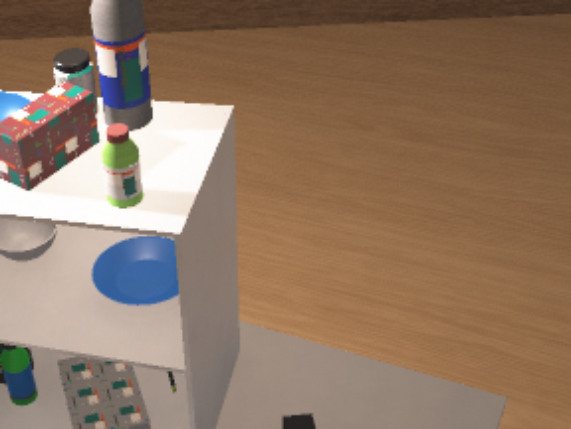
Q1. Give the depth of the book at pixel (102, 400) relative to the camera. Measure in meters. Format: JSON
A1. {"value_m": 1.68}

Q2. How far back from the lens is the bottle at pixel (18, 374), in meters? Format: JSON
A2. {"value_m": 1.64}

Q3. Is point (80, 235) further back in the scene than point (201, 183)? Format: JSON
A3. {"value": true}

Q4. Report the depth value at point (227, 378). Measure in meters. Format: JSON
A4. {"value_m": 1.73}

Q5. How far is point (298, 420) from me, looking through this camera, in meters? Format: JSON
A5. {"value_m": 1.59}

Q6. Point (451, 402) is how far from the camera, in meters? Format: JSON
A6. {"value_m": 1.74}

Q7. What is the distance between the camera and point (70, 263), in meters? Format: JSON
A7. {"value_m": 1.61}

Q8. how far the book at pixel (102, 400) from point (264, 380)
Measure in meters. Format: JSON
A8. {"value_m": 0.31}

